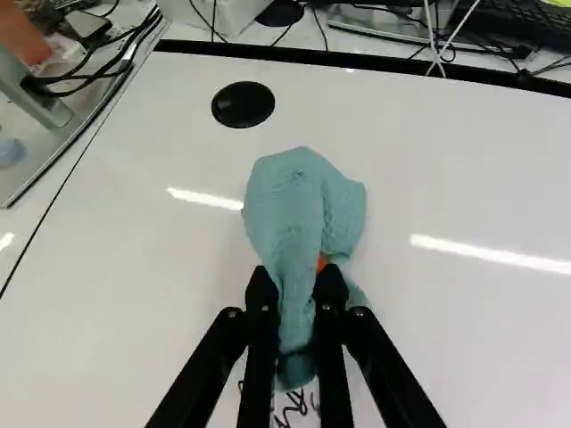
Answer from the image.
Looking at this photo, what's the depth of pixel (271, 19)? Approximately 34.1 cm.
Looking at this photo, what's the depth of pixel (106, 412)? Approximately 15.9 cm.
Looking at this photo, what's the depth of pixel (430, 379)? Approximately 16.6 cm.
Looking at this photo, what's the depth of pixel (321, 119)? Approximately 27.1 cm.
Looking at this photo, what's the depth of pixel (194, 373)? Approximately 9.2 cm.
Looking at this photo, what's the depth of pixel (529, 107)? Approximately 27.0 cm.
